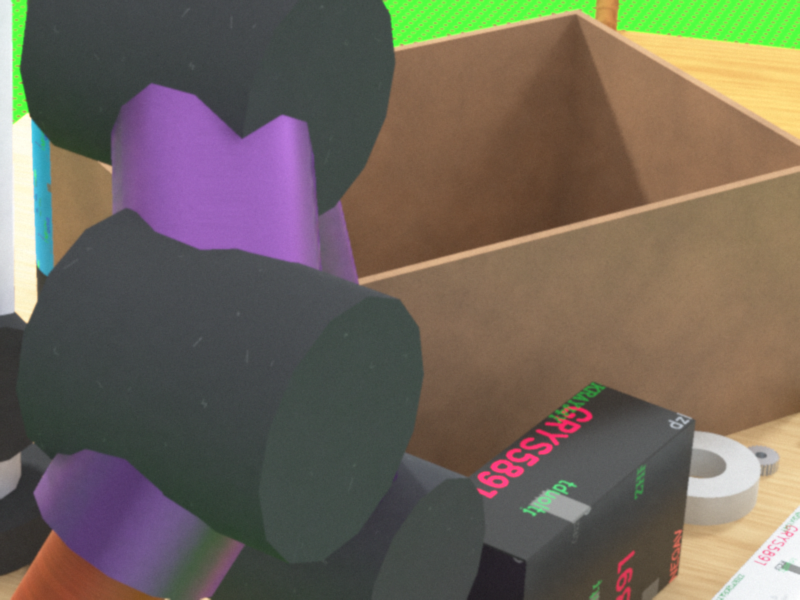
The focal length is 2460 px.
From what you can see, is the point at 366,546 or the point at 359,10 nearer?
the point at 359,10

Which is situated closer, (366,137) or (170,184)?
(170,184)

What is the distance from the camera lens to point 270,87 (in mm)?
896

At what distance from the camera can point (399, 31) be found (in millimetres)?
4193

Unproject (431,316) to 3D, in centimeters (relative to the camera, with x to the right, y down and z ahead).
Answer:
(1.7, 0.9, 131.2)

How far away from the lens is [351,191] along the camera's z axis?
1.578 m

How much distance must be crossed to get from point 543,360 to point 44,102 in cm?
49.1

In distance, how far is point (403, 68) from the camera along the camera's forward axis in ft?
5.109

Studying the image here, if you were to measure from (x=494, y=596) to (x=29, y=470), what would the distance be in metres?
0.298

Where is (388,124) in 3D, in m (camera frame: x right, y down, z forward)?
(-0.007, -0.112, 1.570)

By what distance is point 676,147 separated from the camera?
1.552m

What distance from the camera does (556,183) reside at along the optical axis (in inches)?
65.78

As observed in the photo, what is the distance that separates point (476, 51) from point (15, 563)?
47.3 centimetres

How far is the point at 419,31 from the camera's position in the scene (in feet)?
13.767

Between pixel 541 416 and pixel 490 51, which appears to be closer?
pixel 541 416

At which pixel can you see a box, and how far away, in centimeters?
[587,503], 122.8 centimeters

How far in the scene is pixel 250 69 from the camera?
0.887 metres

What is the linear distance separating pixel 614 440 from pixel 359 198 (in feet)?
1.181
